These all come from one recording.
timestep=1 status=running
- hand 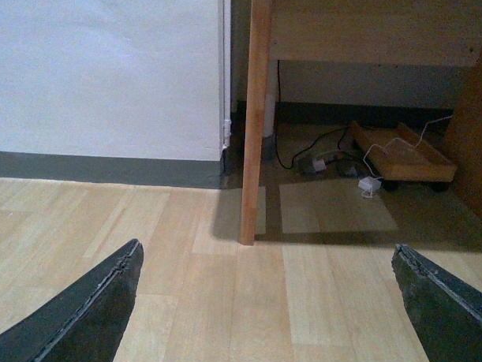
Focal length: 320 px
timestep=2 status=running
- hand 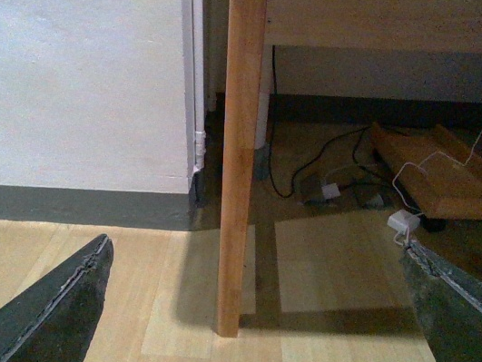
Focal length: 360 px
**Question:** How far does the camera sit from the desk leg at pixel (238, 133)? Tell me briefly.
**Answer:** 42.3 centimeters from the camera.

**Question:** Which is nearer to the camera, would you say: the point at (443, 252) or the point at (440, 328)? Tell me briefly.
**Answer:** The point at (440, 328), it seems.

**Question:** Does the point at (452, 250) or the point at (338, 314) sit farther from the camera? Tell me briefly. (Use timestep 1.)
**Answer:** The point at (452, 250) lies farther out.

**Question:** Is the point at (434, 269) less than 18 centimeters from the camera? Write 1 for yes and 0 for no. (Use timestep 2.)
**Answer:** 1

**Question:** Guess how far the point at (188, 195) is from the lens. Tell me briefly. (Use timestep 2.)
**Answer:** Approximately 85.5 centimeters.

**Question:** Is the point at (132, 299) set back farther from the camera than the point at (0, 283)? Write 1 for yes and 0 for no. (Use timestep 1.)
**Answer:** 0

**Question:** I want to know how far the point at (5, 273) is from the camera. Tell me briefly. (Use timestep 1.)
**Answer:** It's roughly 75.6 centimeters from the lens.

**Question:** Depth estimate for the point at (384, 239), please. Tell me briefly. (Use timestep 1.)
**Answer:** Somewhere near 90.4 centimeters.

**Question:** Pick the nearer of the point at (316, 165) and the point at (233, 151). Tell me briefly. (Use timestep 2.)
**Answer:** The nearer one is the point at (233, 151).

